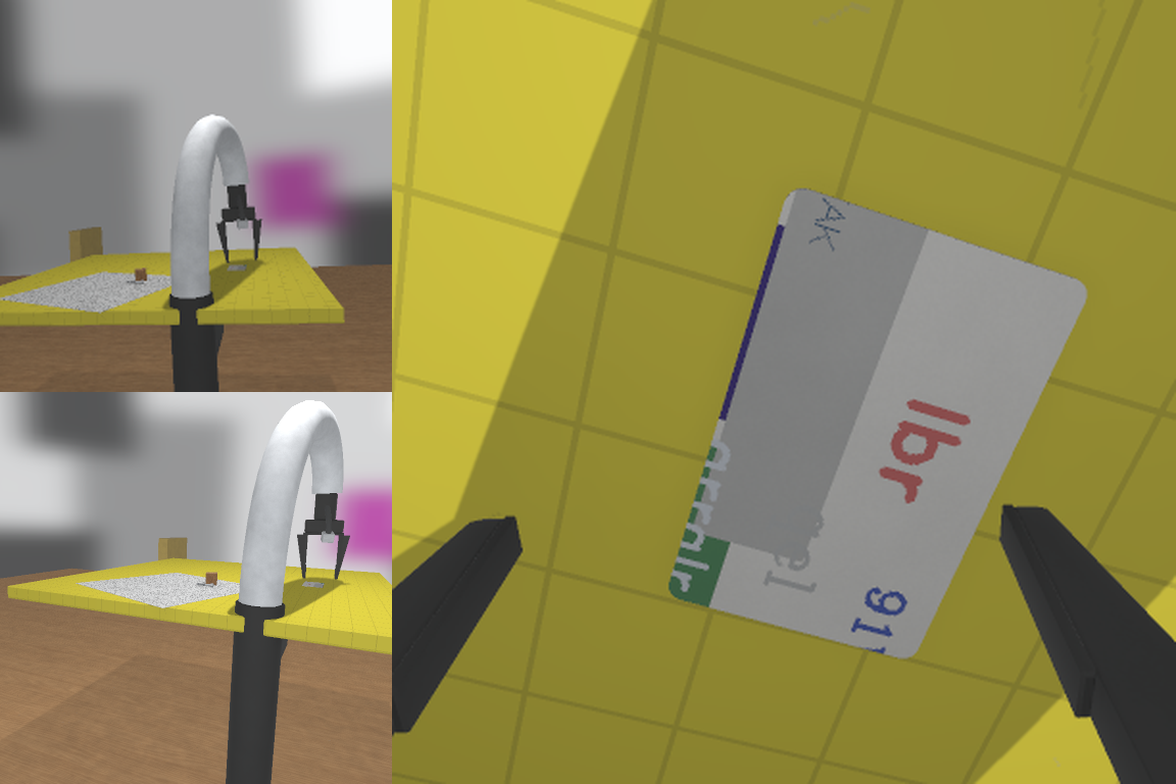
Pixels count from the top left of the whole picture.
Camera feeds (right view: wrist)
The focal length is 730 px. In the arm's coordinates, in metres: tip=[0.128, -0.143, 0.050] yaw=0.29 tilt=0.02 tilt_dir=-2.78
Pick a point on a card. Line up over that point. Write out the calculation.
Card: at (867, 424)
Going straight down, the gripper lands at: (766, 479)
Error right in the image ≈ 0.019 m
Error up in the image ≈ 0.011 m
Image right, in the arm's axes = (cos(yaw), sin(yaw)) = (cos(0.29), sin(0.29)) = (0.958, 0.286)
Image up, in the arm's axes = (-sin(yaw), cos(yaw)) = (-0.286, 0.958)
Move = error right * image right + error up * image up = 0.019 * (0.958, 0.286) + 0.011 * (-0.286, 0.958) = (0.015, 0.016) m
Target = tip + move = (0.128, -0.143) + (0.015, 0.016) = (0.143, -0.127) m
Distance to move = sqrt(0.015^2 + 0.016^2) = 0.022 m
Lined up to begin with (within 0.02 m)? 0.022 >= 0.02, so no
